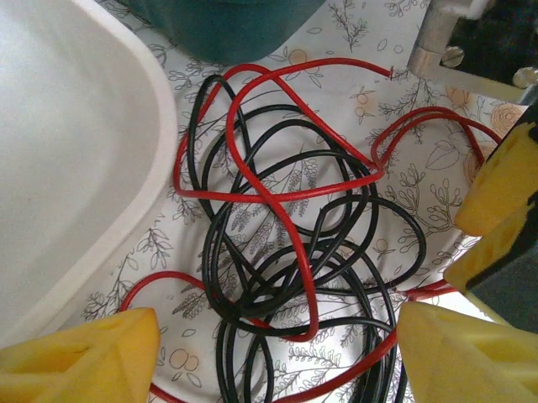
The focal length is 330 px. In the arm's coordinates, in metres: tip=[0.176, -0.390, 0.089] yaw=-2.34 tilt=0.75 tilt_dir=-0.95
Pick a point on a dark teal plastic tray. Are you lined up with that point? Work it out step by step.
Dark teal plastic tray: pixel (223, 31)
Spot straight below the gripper: (257, 312)
Error right in the image ≈ -0.020 m
Error up in the image ≈ 0.123 m
Image right, in the arm's axes = (cos(yaw), sin(yaw)) = (cos(-2.34), sin(-2.34)) = (-0.696, -0.718)
Image up, in the arm's axes = (-sin(yaw), cos(yaw)) = (0.718, -0.696)
Move = error right × image right + error up × image up = -0.020 × (-0.696, -0.718) + 0.123 × (0.718, -0.696) = (0.102, -0.071) m
New position = tip + move = (0.176, -0.390) + (0.102, -0.071) = (0.278, -0.461) m
Distance to move = √(0.102² + (-0.071)²) = 0.124 m
Lined up (within 0.02 m)? 0.124 ≥ 0.02, so no
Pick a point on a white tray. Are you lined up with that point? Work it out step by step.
White tray: pixel (88, 126)
Spot straight below the gripper: (257, 312)
Error right in the image ≈ -0.086 m
Error up in the image ≈ 0.091 m
Image right, in the arm's axes = (cos(yaw), sin(yaw)) = (cos(-2.34), sin(-2.34)) = (-0.696, -0.718)
Image up, in the arm's axes = (-sin(yaw), cos(yaw)) = (0.718, -0.696)
Move = error right × image right + error up × image up = -0.086 × (-0.696, -0.718) + 0.091 × (0.718, -0.696) = (0.125, -0.002) m
New position = tip + move = (0.176, -0.390) + (0.125, -0.002) = (0.301, -0.392) m
Distance to move = √(0.125² + (-0.002)²) = 0.125 m
Lined up (within 0.02 m)? 0.125 ≥ 0.02, so no
